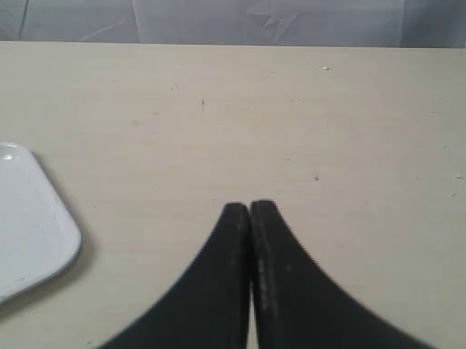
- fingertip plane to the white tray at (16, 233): 20.1 cm
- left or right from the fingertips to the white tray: left
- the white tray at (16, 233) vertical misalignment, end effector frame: 13.7 cm down
